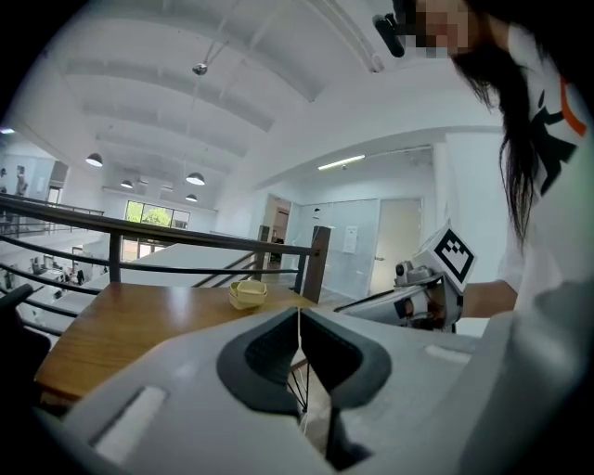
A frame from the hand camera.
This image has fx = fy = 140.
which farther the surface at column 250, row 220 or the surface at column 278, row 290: The surface at column 250, row 220
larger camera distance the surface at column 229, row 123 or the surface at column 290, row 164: The surface at column 229, row 123
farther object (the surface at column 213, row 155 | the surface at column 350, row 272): The surface at column 213, row 155
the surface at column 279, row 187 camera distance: 3.9 m
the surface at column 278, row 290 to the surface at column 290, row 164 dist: 1.9 m
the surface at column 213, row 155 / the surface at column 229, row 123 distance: 1.5 m
